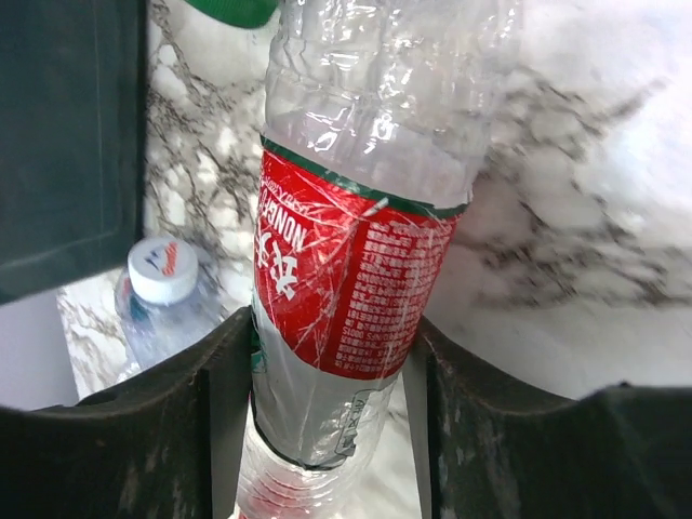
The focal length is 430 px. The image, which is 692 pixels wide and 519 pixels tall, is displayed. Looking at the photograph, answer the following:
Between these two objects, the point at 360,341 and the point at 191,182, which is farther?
the point at 191,182

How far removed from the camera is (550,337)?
123 mm

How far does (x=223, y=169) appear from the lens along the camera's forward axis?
207mm

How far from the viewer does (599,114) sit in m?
0.102

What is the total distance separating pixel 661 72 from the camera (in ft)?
0.306

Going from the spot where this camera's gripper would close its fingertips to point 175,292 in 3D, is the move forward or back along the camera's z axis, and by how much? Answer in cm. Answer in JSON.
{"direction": "forward", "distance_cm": 5.8}

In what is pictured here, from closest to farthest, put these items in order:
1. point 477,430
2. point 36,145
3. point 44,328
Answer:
point 477,430 → point 36,145 → point 44,328

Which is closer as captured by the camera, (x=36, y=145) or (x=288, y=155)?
(x=288, y=155)

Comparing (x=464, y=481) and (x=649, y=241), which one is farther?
(x=649, y=241)

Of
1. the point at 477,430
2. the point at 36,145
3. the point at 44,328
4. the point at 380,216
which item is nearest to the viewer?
the point at 477,430

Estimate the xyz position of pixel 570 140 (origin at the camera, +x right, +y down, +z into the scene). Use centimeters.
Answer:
(5.7, -3.1, 10.8)

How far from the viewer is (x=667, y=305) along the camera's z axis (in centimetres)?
10.3

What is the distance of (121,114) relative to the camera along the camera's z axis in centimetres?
22.4

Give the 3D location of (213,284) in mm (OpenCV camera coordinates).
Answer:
(-76, 12, 237)

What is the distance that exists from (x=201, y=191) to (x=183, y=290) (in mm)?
54

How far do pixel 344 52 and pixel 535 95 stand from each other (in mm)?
54

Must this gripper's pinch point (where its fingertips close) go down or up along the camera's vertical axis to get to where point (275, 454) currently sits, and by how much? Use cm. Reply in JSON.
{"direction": "down", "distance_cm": 3.9}

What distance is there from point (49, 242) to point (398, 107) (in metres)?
0.223

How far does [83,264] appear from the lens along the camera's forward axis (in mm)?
253

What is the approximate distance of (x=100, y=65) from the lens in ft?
0.671

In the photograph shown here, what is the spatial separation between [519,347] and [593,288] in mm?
29

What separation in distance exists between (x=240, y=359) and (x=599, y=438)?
99 millimetres

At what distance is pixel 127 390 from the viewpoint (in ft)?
0.262

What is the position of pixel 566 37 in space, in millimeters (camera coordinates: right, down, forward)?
(53, -55, 103)

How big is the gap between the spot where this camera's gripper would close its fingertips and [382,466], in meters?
0.081

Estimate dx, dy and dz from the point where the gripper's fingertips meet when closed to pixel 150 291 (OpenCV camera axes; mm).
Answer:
(-89, -6, 53)
